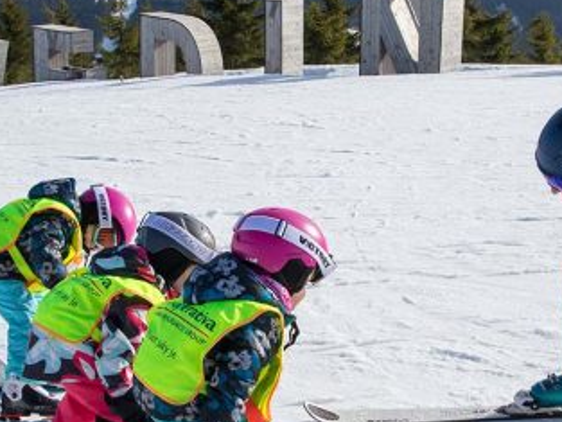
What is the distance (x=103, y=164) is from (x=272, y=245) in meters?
8.89

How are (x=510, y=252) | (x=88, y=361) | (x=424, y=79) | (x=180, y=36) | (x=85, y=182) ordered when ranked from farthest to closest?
(x=180, y=36), (x=424, y=79), (x=85, y=182), (x=510, y=252), (x=88, y=361)

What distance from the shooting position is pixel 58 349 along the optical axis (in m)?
4.36

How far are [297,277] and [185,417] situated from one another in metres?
0.57

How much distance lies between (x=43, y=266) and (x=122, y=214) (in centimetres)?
46

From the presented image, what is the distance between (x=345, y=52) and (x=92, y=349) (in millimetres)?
45742

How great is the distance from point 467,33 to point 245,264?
153 ft

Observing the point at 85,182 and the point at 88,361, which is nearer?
the point at 88,361

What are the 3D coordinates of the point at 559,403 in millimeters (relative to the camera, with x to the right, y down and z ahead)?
(1294, 894, 5213)

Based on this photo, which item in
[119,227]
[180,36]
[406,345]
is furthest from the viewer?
[180,36]

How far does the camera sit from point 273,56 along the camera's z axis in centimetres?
2025

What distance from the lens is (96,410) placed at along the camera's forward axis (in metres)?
4.31

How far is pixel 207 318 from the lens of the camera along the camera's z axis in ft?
11.5

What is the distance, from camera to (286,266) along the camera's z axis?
11.9ft

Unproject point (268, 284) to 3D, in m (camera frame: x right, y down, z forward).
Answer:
(-0.04, 0.24, 3.62)

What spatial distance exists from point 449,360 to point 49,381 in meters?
2.49

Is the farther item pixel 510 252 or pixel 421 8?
pixel 421 8

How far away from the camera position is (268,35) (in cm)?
2042

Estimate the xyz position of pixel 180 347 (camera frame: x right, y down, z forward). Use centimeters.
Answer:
(-31, 43, 351)

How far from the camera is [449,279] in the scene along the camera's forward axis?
7655 millimetres

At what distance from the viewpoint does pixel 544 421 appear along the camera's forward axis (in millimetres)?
5181

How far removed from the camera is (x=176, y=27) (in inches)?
887

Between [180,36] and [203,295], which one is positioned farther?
[180,36]
